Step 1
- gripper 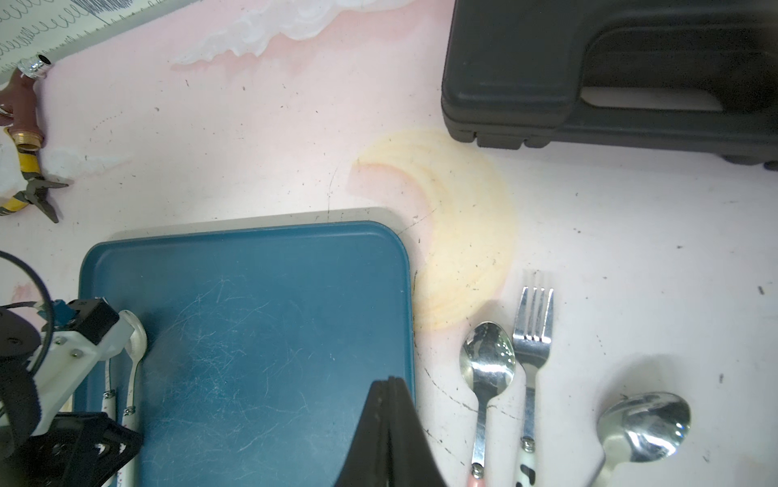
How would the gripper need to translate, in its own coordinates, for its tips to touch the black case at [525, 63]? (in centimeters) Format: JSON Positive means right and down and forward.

{"right_cm": 7, "down_cm": -10, "forward_cm": 10}

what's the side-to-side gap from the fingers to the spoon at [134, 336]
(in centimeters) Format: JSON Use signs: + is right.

{"right_cm": -26}

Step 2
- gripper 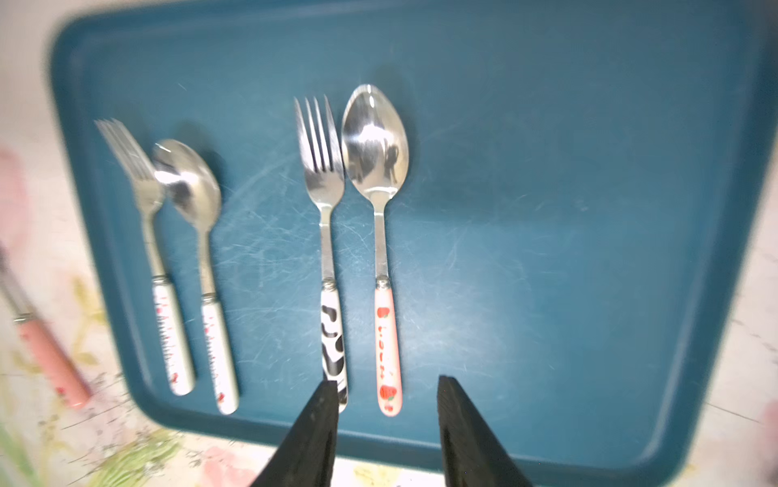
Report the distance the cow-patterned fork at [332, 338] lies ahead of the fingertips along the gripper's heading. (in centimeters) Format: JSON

{"answer_cm": 7}

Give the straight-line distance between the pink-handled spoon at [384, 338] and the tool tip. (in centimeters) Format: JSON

{"answer_cm": 8}

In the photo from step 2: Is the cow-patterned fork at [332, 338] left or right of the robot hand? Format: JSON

{"answer": "left"}

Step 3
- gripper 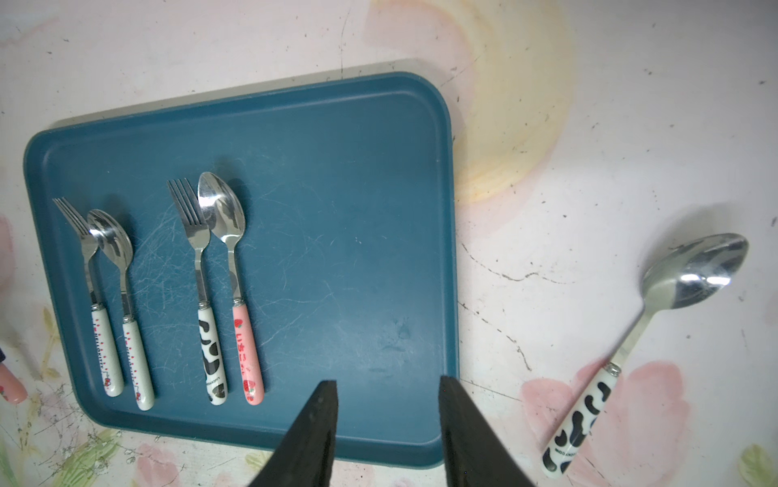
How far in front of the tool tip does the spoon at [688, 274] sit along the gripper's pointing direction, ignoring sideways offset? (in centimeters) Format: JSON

{"answer_cm": 7}

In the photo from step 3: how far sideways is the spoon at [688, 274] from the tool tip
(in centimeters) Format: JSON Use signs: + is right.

{"right_cm": 17}

